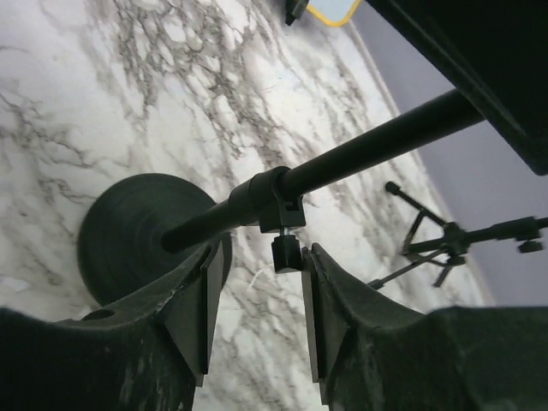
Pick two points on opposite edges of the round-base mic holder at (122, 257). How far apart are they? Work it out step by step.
Real size ≈ 10.5 cm
Edge pixels: (78, 264), (204, 192)
Size in pixels = √((204 - 78)² + (264 - 192)²) = 145 px
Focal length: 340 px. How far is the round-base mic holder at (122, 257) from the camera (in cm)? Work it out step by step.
Depth = focal length × real size / size in pixels = 340 × 10.5 / 145 = 24.6 cm
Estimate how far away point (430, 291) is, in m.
0.48
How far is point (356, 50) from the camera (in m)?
0.56
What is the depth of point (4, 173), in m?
0.20
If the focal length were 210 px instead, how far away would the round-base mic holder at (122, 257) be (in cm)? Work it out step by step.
Depth = focal length × real size / size in pixels = 210 × 10.5 / 145 = 15.2 cm
